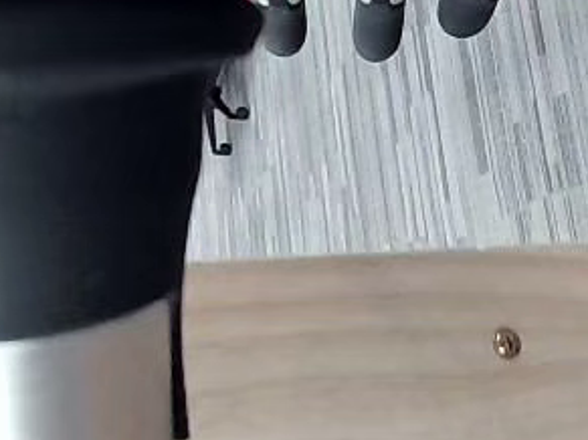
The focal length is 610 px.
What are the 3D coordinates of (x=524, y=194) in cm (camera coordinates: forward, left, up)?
(105.2, -39.5, 4.4)

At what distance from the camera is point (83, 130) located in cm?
5.3

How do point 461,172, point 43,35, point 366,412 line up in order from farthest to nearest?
1. point 461,172
2. point 366,412
3. point 43,35

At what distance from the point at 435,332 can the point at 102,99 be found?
18.4 centimetres

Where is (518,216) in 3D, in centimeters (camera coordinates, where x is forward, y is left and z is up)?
(107.3, -39.1, 0.6)

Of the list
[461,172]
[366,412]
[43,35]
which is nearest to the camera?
[43,35]

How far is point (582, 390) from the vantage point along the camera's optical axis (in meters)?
0.223

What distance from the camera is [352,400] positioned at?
0.199m

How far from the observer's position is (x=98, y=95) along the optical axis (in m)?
0.052

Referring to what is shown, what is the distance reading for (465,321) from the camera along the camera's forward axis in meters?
0.222

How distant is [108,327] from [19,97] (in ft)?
0.083

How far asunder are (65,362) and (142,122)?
2.5 cm

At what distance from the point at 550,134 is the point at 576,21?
177 mm

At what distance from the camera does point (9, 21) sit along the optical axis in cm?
4.7

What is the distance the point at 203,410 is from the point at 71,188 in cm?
14.4

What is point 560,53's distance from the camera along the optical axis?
0.957 metres

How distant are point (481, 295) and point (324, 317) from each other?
0.208ft

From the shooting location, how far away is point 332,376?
0.200 m

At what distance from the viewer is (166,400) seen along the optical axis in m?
0.073

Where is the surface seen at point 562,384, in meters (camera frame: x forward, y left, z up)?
(0.222, -0.096, -0.059)

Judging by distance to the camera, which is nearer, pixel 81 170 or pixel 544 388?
pixel 81 170

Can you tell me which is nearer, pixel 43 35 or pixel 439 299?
pixel 43 35

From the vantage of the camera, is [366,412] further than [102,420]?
Yes
